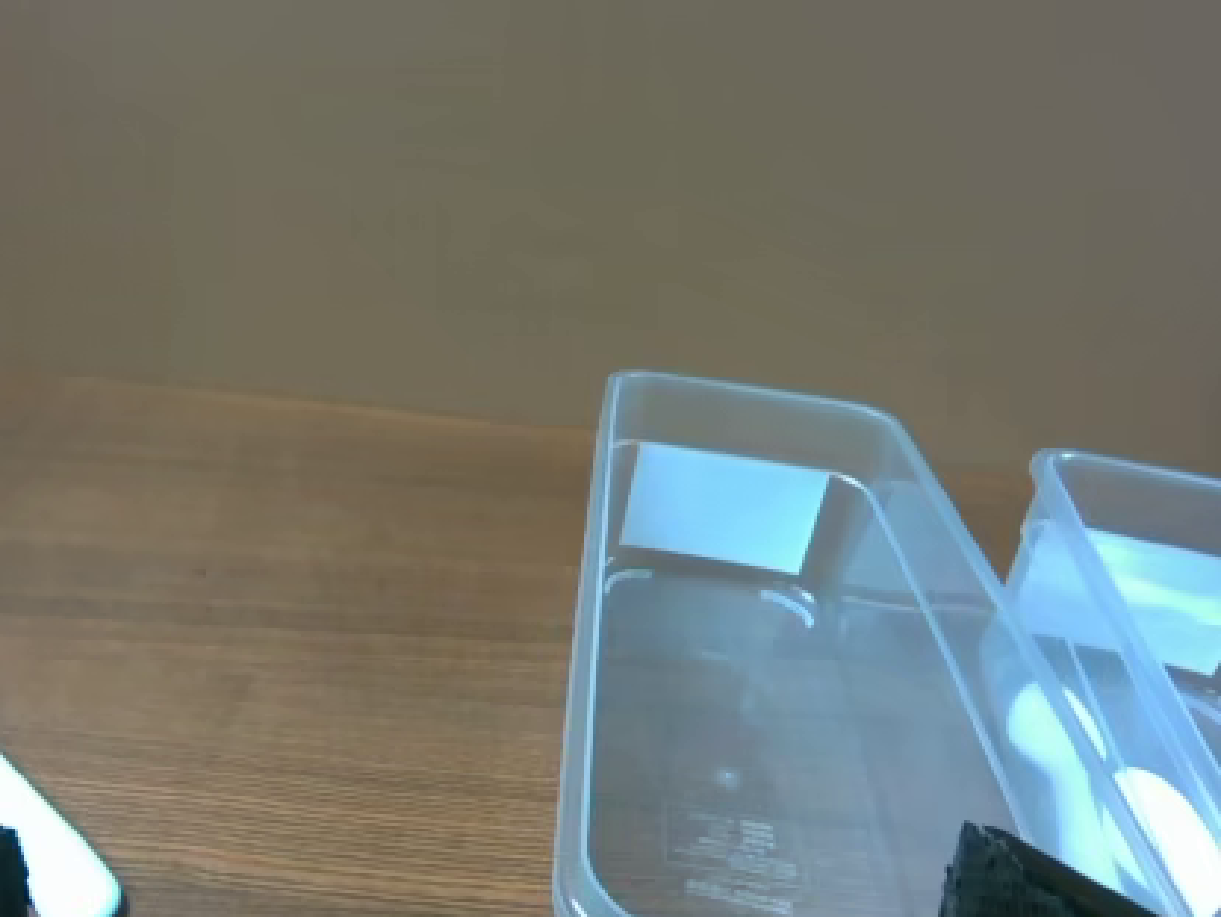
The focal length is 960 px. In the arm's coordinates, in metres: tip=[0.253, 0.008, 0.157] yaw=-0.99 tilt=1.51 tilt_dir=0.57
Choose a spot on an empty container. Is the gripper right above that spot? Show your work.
Empty container: pixel (785, 883)
Going straight down, the gripper lands: below the image
Error right in the image: about 0.118 m
Error up in the image: about 0.151 m
Image right, in the arm's axes = (cos(yaw), sin(yaw)) = (cos(-0.99), sin(-0.99)) = (0.549, -0.836)
Image up, in the arm's axes = (-sin(yaw), cos(yaw)) = (0.836, 0.549)
Move = error right * image right + error up * image up = 0.118 * (0.549, -0.836) + 0.151 * (0.836, 0.549) = (0.191, -0.016) m
Goal = tip + move = (0.253, 0.008) + (0.191, -0.016) = (0.444, -0.008) m
Distance to move = sqrt(0.191^2 + (-0.016)^2) = 0.192 m
Lined up (within 0.02 m)? 0.192 >= 0.02, so no
